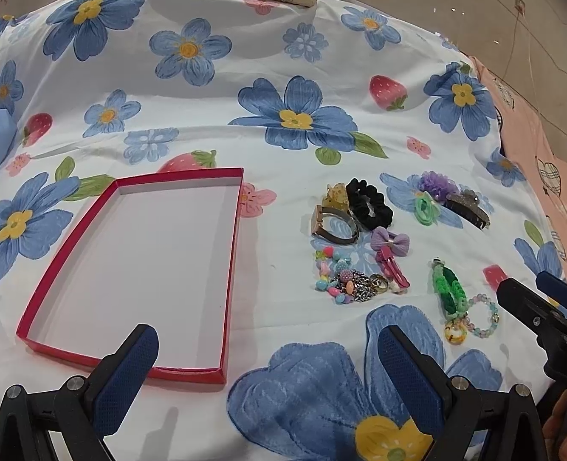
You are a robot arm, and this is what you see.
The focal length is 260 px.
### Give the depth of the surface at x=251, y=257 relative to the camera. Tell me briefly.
I'd say 27 cm.

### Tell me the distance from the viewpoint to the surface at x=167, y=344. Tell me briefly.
Around 18 cm.

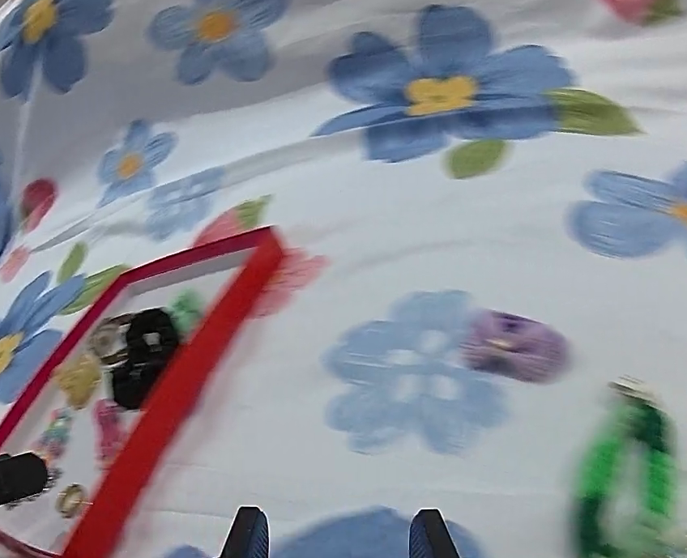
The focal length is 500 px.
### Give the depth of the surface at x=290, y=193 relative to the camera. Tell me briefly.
I'd say 48 cm.

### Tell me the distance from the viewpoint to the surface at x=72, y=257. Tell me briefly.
Around 62 cm.

